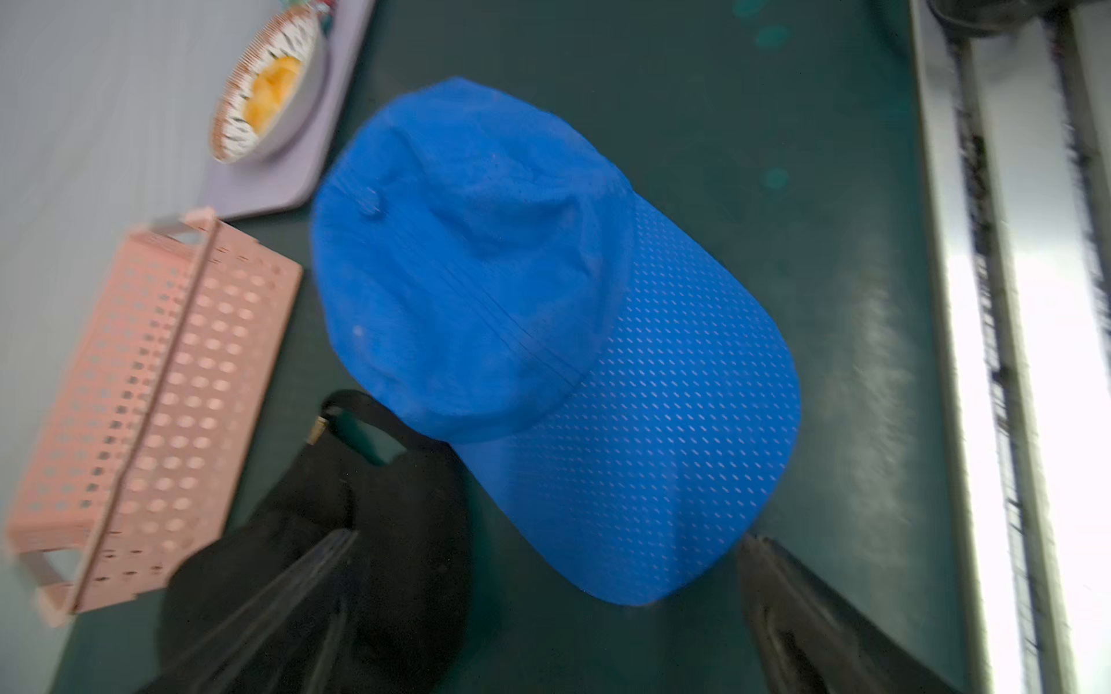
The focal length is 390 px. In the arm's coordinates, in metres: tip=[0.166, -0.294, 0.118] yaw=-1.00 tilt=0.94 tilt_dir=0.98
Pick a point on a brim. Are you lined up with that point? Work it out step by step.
Brim: at (634, 483)
Spot straight below the gripper: (648, 528)
Gap right in the image ~ -0.003 m
Gap up in the image ~ 0.017 m
Image right, in the arm's axes = (cos(yaw), sin(yaw)) = (cos(-1.00), sin(-1.00)) = (0.540, -0.841)
Image up, in the arm's axes = (-sin(yaw), cos(yaw)) = (0.841, 0.540)
Move = gap right * image right + gap up * image up = -0.003 * (0.540, -0.841) + 0.017 * (0.841, 0.540) = (0.013, 0.012) m
New position = tip + move = (0.166, -0.294) + (0.013, 0.012) = (0.179, -0.282) m
Length of the move = sqrt(0.013**2 + 0.012**2) = 0.018 m
Lined up (within 0.02 m)? 0.018 < 0.02, so yes
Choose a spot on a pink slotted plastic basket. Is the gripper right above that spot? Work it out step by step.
Pink slotted plastic basket: at (125, 495)
Spot straight below the gripper: (648, 528)
Gap right in the image ~ -0.355 m
Gap up in the image ~ 0.014 m
Image right, in the arm's axes = (cos(yaw), sin(yaw)) = (cos(-1.00), sin(-1.00)) = (0.540, -0.841)
Image up, in the arm's axes = (-sin(yaw), cos(yaw)) = (0.841, 0.540)
Move = gap right * image right + gap up * image up = -0.355 * (0.540, -0.841) + 0.014 * (0.841, 0.540) = (-0.180, 0.306) m
New position = tip + move = (0.166, -0.294) + (-0.180, 0.306) = (-0.014, 0.012) m
Length of the move = sqrt((-0.180)**2 + 0.306**2) = 0.355 m
Lined up (within 0.02 m)? 0.355 >= 0.02, so no
